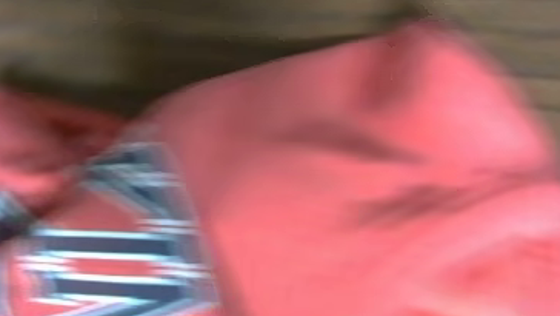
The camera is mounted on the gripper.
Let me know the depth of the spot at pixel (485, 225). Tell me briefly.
The spot at pixel (485, 225) sits 23.0 cm from the camera.
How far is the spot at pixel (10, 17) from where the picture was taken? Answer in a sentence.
In this image, the depth of the spot at pixel (10, 17) is roughly 18.2 cm.
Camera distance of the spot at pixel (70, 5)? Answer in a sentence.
The spot at pixel (70, 5) is at a depth of 18.6 cm.
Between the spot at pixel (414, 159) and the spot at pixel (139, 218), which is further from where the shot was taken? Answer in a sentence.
Out of the spot at pixel (139, 218) and the spot at pixel (414, 159), the one further from the camera is the spot at pixel (414, 159).
